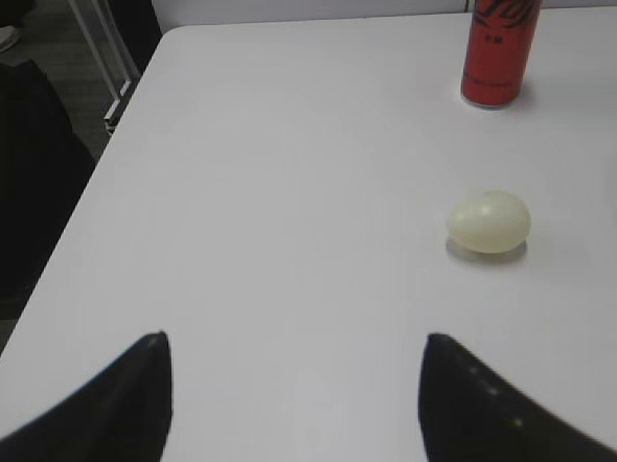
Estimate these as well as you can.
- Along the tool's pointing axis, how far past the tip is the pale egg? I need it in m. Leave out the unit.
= 0.229
